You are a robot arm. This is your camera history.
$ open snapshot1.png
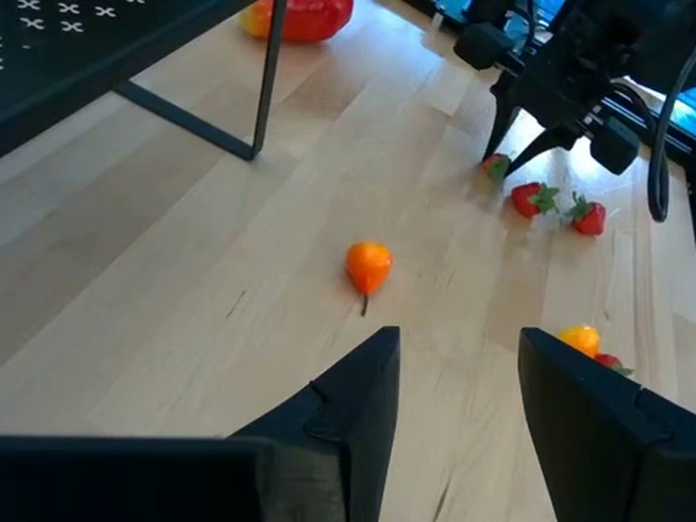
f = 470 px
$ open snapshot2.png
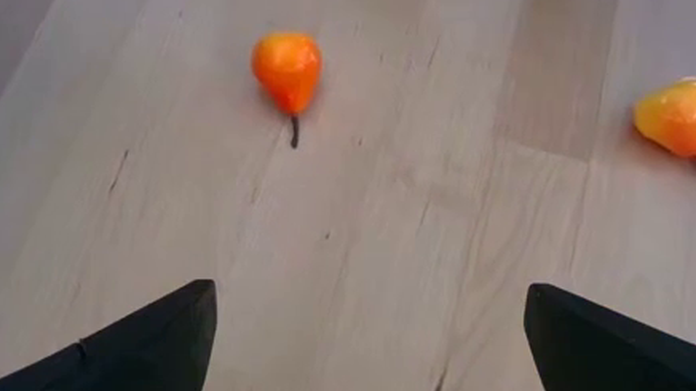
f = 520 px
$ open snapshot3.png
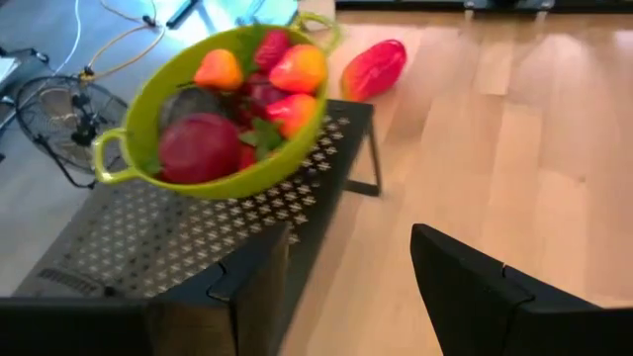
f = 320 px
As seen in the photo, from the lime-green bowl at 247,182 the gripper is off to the right.
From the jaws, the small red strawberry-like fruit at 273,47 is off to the left as seen in the photo.
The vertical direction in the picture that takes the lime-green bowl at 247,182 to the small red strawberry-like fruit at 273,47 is up.
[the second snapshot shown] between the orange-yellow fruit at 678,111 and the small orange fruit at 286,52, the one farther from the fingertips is the orange-yellow fruit.
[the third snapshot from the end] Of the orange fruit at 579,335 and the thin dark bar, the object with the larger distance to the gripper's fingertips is the thin dark bar.
